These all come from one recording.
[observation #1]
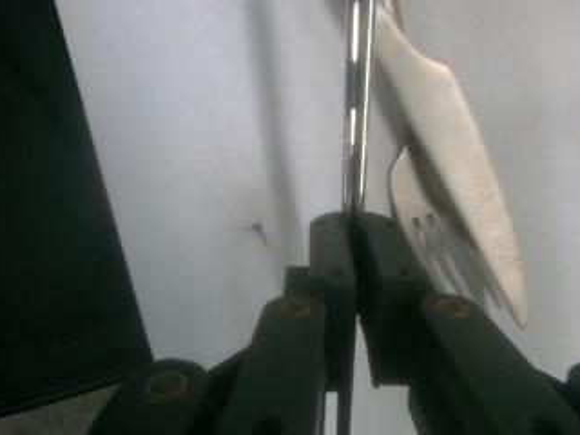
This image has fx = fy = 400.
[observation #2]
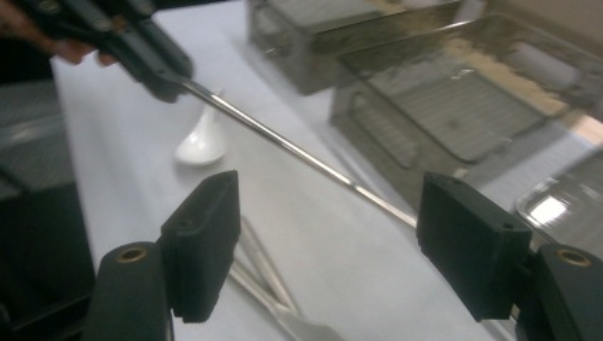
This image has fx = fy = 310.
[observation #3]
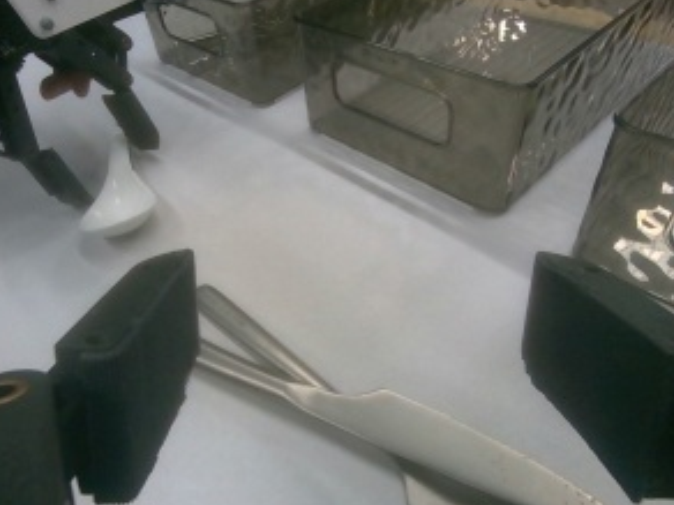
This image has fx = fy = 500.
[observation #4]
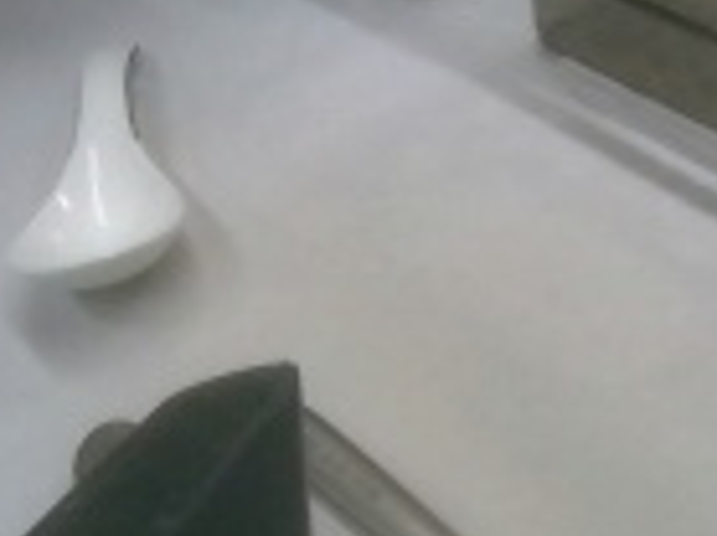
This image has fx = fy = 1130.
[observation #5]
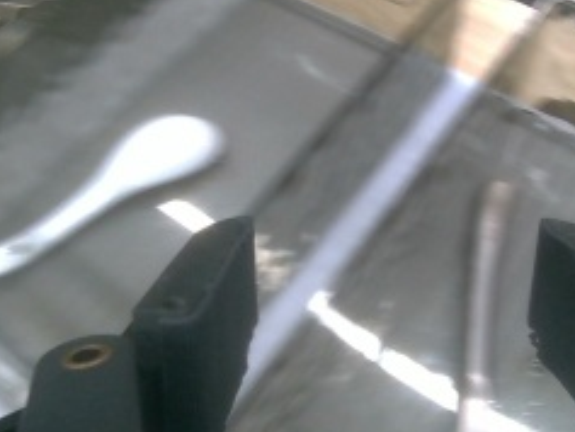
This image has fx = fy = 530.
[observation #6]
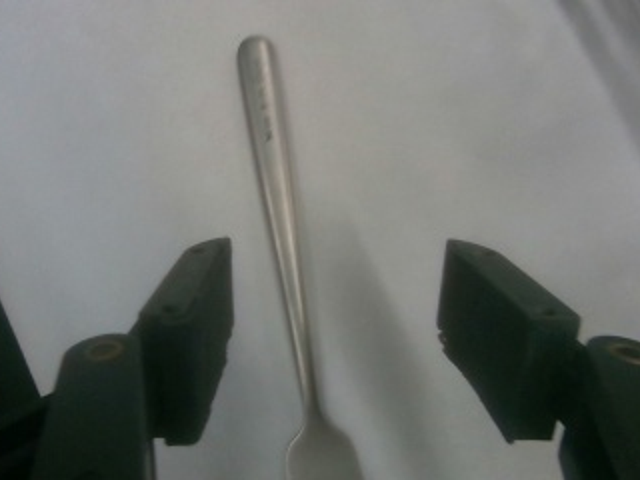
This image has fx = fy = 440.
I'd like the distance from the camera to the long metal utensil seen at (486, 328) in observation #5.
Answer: 232mm.
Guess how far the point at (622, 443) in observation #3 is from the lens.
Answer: 79mm.
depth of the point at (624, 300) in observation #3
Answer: 84mm.
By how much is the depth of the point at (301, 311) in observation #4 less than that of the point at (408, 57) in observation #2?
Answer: 63mm.
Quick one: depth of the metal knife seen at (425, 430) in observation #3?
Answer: 181mm.
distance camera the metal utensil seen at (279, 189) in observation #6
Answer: 146mm.
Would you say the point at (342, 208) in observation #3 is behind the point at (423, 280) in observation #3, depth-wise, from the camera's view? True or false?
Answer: True.
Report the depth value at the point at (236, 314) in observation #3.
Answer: 236mm.
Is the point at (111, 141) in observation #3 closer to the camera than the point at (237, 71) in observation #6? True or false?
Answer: False.
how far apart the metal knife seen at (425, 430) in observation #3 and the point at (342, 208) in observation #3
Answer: 141mm.
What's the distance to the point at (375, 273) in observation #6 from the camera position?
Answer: 147mm.
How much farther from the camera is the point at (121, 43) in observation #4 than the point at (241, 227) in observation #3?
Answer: 105mm.
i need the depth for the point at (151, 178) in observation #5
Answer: 279mm.
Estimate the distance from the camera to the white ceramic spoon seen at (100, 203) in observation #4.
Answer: 303mm.
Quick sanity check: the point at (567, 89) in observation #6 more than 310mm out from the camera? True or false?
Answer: False.
